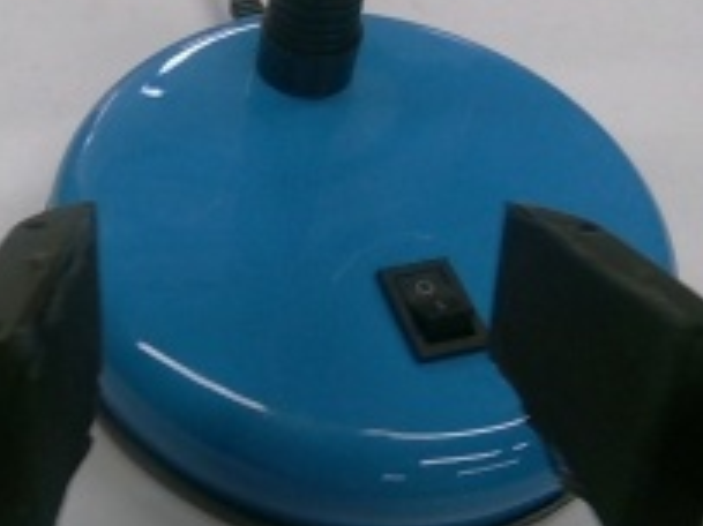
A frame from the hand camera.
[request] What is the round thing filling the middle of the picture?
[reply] A blue lamp base
[request] From this vantage point, how far off is the spot at x=154, y=91?
[reply] 0.172 meters
[request] how far away is the switch at x=434, y=309 from the camera in this shot
[reply] 0.147 meters
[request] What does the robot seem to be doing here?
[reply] Reaching toward a lamp's switch
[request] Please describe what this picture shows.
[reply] Two dark gripper fingers frame a glossy blue round base with a black rocker switch and a black stem, resting on a pale surface.
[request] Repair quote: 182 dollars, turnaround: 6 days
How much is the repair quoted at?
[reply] The repair is quoted at 182 dollars.
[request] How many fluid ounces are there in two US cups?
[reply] There are 16 US fluid ounces in two US cups.
